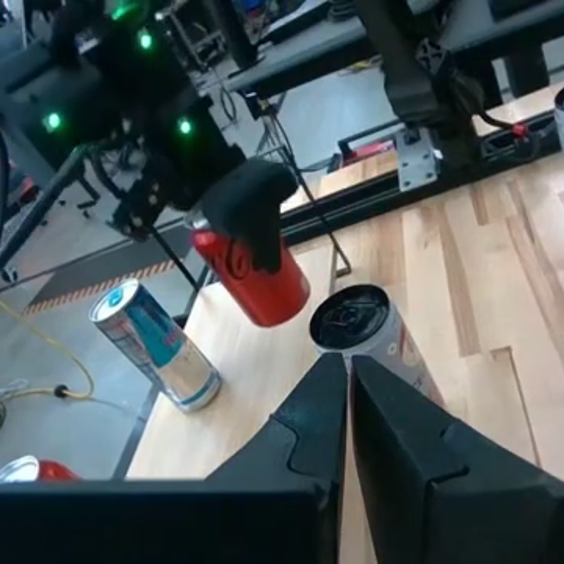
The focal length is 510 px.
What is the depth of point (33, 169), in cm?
31.8
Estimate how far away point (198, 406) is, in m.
0.49
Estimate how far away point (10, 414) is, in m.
2.64
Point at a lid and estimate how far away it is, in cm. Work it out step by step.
Position in the image: (350, 315)
Edge pixels: (312, 336), (388, 298)
Size in the image = sqrt((388 - 312)^2 + (336 - 298)^2) = 85 px
Physical size ≈ 5.3 cm
Depth = focal length * physical size / size in the image = 510 * 5.3 / 85 = 31.8 cm
